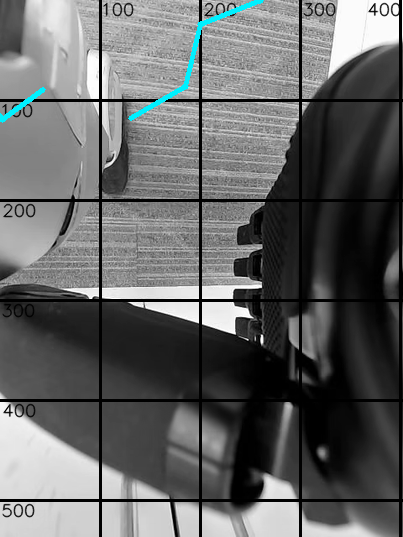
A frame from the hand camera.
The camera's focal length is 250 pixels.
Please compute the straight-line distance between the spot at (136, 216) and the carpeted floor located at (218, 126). 26.8 cm
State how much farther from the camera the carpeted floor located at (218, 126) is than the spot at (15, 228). 48.5 cm
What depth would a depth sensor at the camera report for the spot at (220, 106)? 53.9 cm
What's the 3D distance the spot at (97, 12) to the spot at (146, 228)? 41.2 cm
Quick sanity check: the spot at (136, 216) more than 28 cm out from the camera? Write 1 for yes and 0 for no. 1
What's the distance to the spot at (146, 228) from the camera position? 58.2 cm
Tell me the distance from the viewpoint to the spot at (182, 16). 48.2 cm
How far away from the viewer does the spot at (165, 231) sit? 59.1 cm
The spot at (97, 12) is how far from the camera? 45.9 cm
